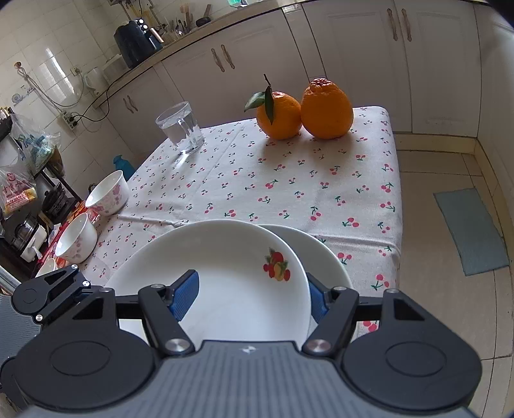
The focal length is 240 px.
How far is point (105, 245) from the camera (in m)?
0.39
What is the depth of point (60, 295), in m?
0.16
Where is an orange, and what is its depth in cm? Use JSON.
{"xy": [327, 112], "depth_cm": 29.1}
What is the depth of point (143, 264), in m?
0.17
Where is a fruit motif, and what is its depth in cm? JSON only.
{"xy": [275, 266], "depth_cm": 14.3}
